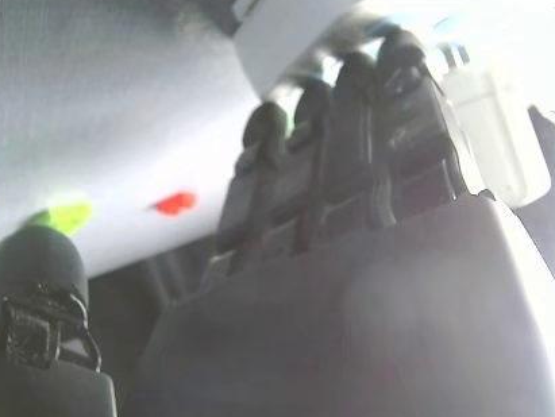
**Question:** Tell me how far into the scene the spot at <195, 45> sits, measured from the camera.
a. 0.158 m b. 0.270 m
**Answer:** a. 0.158 m

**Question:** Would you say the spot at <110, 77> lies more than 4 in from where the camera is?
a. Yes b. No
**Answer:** a. Yes

